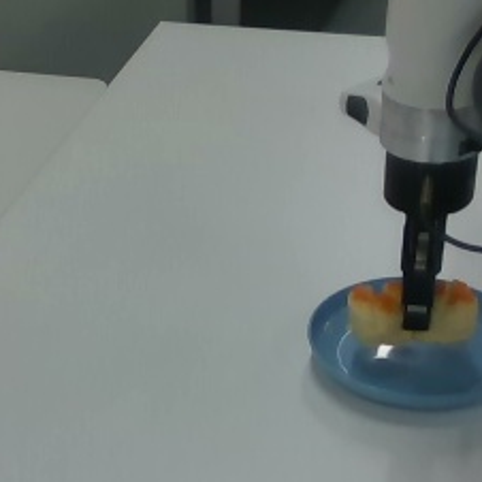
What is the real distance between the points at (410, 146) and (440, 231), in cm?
10.0
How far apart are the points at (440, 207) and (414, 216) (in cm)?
2.2
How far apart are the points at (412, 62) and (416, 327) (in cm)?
25.6
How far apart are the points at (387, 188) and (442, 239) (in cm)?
6.6
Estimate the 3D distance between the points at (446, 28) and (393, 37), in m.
0.047
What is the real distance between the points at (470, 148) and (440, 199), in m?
0.051
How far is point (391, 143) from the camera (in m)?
1.059
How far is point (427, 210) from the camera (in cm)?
107.8
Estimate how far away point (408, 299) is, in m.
1.121
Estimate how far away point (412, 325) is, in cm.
116.2
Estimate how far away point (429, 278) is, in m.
1.086
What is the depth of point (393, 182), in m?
1.086
